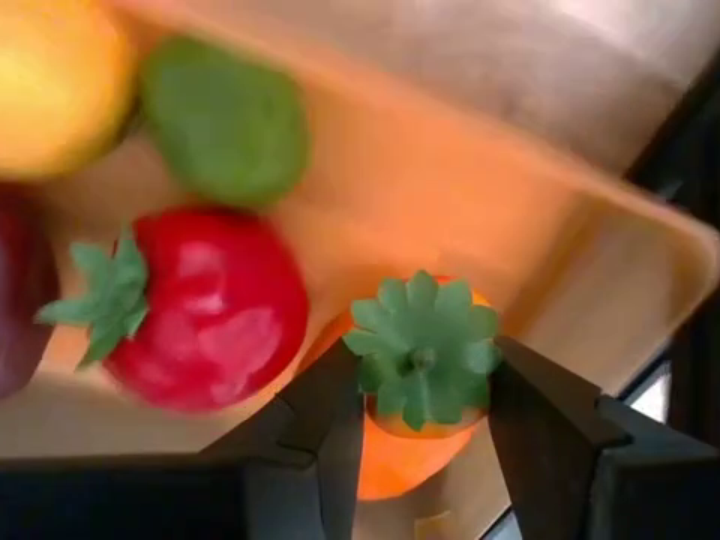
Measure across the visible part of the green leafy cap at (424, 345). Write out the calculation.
Actual span ≈ 2.8 cm
Edges: (409, 281), (444, 424)
Span in pixels = sqrt((444 - 409)^2 + (424 - 281)^2) = 147 px
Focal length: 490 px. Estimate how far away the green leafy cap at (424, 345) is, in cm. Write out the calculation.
Distance from the camera = focal length * actual span / span in pixels = 490 * 2.8 / 147 = 9.3 cm
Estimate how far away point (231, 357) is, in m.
0.14
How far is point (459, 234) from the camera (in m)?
0.20
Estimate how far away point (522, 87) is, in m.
0.17
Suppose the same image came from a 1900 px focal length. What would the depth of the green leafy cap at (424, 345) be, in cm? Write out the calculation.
Distance from the camera = focal length * actual span / span in pixels = 1900 * 2.8 / 147 = 36.2 cm
